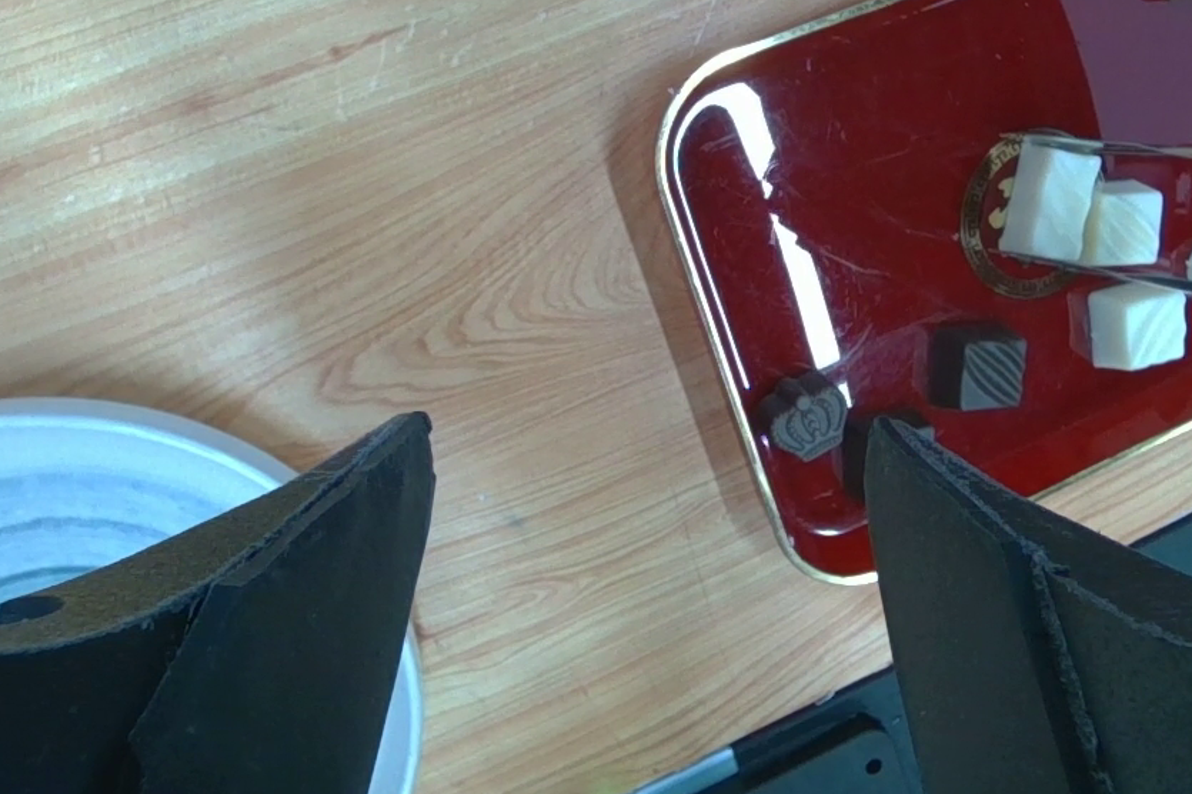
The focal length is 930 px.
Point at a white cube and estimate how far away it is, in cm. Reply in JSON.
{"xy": [1049, 202], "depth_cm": 28.5}
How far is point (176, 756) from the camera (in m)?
0.07
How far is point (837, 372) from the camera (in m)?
0.29
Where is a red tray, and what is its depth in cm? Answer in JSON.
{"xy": [884, 126], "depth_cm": 28.1}
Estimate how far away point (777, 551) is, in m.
0.30
